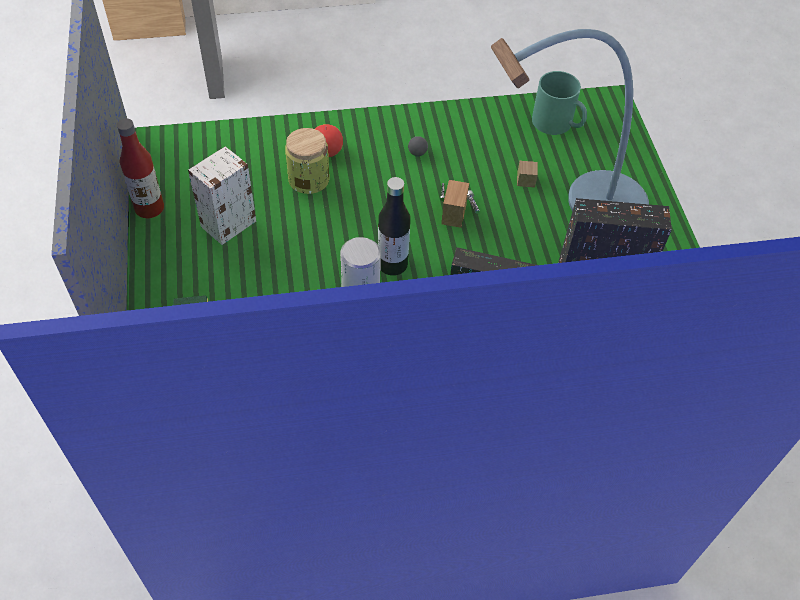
Now find how far the bottle at [394, 230] is from point [673, 44].
=> 2.16 metres
i need the depth for point [374, 255]
=> 1.66 metres
Compute the depth of the bottle at [394, 230] in camera coordinates.
=> 1.66 metres
